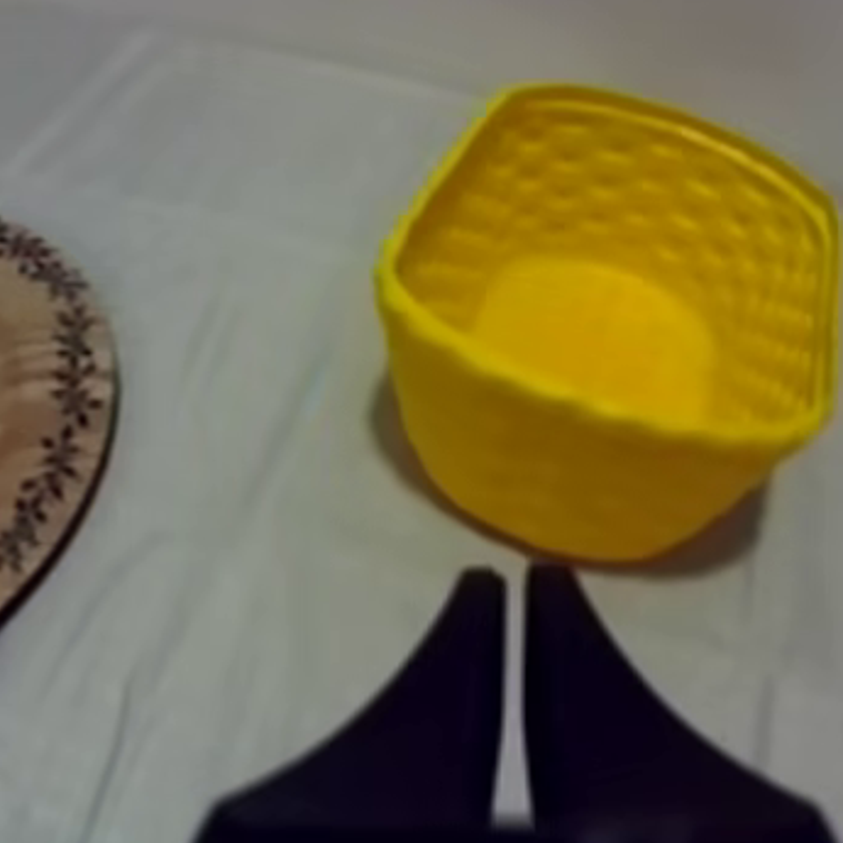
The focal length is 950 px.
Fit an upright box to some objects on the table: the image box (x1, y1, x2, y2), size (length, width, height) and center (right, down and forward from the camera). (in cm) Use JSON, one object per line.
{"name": "yellow basket", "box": [376, 86, 841, 560], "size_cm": [22.2, 18.2, 10.9], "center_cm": [8.6, -4.8, 42.3]}

